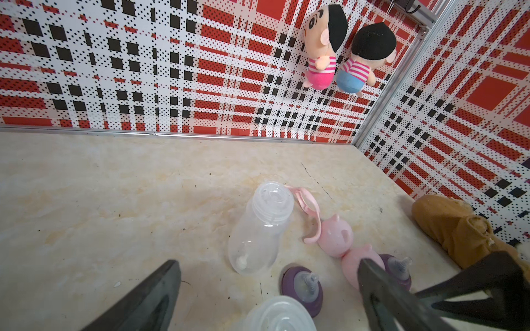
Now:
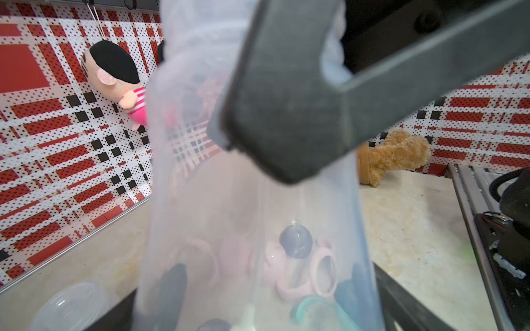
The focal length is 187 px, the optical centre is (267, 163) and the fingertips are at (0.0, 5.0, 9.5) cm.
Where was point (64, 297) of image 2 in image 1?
[274, 187]
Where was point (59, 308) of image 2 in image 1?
[272, 192]
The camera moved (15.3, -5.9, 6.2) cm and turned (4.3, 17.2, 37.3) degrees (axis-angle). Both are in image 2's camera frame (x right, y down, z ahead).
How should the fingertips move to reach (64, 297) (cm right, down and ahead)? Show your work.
Match in image 1: (274, 187)
Lens distortion: small
With the camera's turn undone = (274, 187) rotated by (-4.3, -17.2, -37.3) degrees = (239, 210)
Shift in x = 239 - 64 = 175 px
Pixels from centre = 239 - 267 = -28 px
Depth = (focal length * move right - pixels from centre * move ahead) / shift = (187 * 15.3 - (-28) * 6.2) / 175 = (2861.1 - (-173.6)) / 175 = 3034.7 / 175 = 17.3 cm
Right of the camera ≈ -19.0 cm
Down from the camera ≈ 11.6 cm
From the fingertips = (right, down, depth) - fingertips = (-19.0, 11.6, 17.3) - (0.0, 5.0, 9.5) = (-19.0, 6.6, 7.8) cm
Is that point where the fingertips would close? no
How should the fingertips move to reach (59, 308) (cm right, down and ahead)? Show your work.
Match in image 1: (272, 192)
Lens distortion: small
With the camera's turn undone = (272, 192) rotated by (-4.3, -17.2, -37.3) degrees = (240, 215)
Shift in x = 240 - 59 = 181 px
Pixels from centre = 240 - 267 = -27 px
Depth = (focal length * move right - pixels from centre * move ahead) / shift = (187 * 15.3 - (-27) * 6.2) / 181 = (2861.1 - (-167.4)) / 181 = 3028.5 / 181 = 16.7 cm
Right of the camera ≈ -18.7 cm
Down from the camera ≈ 12.2 cm
From the fingertips = (right, down, depth) - fingertips = (-18.7, 12.2, 16.7) - (0.0, 5.0, 9.5) = (-18.7, 7.2, 7.2) cm
Is that point where the fingertips would close? no
